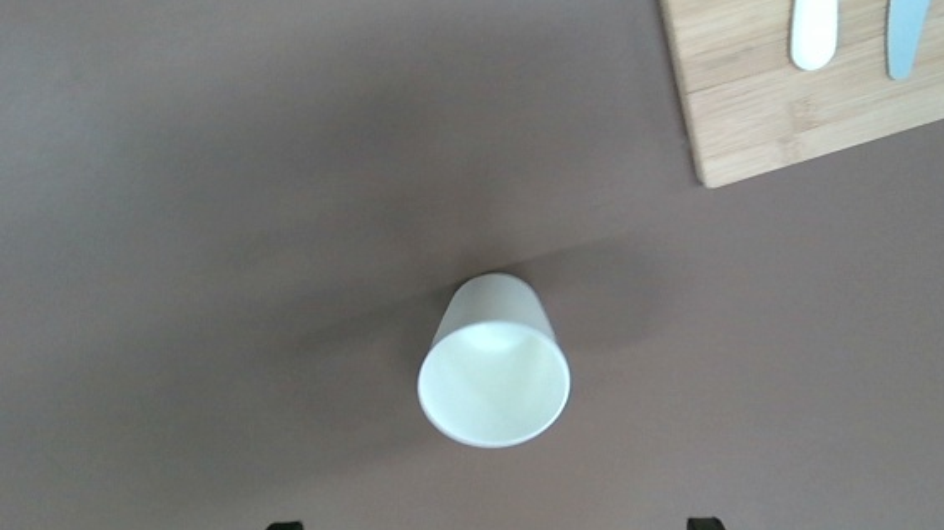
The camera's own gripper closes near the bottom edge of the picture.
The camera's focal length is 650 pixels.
* **fingertip closer (the wooden cutting board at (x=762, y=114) or the white cup):** white cup
